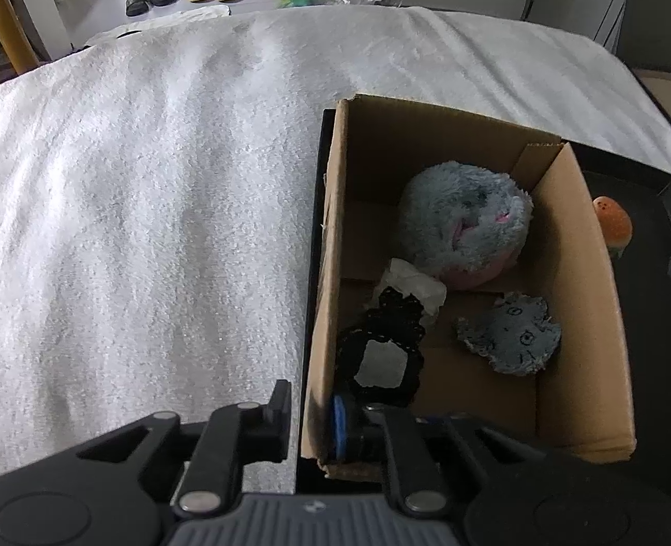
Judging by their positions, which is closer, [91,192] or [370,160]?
[370,160]

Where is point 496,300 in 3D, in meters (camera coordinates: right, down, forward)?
(0.102, 0.016, 0.228)

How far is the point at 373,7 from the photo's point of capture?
44.3 cm

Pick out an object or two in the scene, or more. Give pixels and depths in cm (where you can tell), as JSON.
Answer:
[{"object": "shallow black tray", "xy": [669, 367]}, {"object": "white towel-covered bed", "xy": [110, 221], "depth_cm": 26.7}, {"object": "frayed blue-grey fabric scrap", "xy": [511, 337], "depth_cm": 19.8}, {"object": "open brown cardboard box", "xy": [576, 283], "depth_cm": 18.2}, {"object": "crumpled white tissue", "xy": [413, 283], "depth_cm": 19.9}]

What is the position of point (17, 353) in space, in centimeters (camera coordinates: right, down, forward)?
(-23.7, 5.6, 20.9)

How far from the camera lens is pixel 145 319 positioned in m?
0.23

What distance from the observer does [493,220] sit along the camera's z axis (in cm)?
19.2

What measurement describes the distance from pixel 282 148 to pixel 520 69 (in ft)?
1.08

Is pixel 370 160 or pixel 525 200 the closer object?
pixel 525 200

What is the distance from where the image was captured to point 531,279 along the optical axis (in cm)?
23.1

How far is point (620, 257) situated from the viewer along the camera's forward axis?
26.1 cm

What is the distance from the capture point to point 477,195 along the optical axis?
204mm

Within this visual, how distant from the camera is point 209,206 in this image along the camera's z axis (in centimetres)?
27.4

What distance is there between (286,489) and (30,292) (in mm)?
247

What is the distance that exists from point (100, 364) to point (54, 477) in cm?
19.0

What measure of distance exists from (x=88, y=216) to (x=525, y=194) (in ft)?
1.06

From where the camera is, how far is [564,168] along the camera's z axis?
196mm

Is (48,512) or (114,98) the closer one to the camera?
(48,512)
